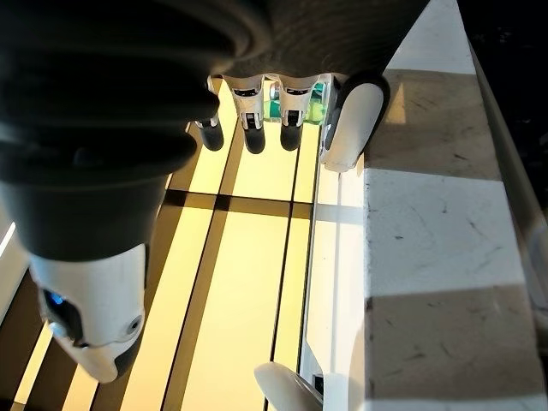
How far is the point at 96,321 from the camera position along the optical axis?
74 mm

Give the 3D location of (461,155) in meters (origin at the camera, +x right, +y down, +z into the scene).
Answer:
(0.065, -0.020, 0.088)

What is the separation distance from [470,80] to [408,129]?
1.36 inches

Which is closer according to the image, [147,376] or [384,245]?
[384,245]

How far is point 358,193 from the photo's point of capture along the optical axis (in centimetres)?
9.5

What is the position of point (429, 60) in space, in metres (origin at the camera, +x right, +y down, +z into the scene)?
(0.067, -0.063, 0.108)

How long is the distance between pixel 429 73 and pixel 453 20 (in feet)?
0.117

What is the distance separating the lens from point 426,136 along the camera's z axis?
0.093m

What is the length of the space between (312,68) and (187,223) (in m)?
0.843

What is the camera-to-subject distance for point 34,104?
4.8 centimetres

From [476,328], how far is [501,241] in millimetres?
26

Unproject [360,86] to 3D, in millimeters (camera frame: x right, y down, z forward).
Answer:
(30, -40, 82)

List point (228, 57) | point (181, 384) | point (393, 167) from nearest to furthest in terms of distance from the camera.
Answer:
point (228, 57) < point (393, 167) < point (181, 384)

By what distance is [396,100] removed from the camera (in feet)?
0.333

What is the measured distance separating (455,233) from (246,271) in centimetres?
76.1

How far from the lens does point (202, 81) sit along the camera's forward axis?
63 mm

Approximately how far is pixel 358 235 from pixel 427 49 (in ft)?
0.283

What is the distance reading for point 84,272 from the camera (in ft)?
0.216

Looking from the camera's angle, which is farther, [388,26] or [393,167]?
[393,167]

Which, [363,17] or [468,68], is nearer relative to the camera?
[363,17]

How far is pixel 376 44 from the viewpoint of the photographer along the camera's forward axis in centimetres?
7.2

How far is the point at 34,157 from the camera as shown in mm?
51

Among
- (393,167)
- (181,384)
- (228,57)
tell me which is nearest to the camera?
(228,57)
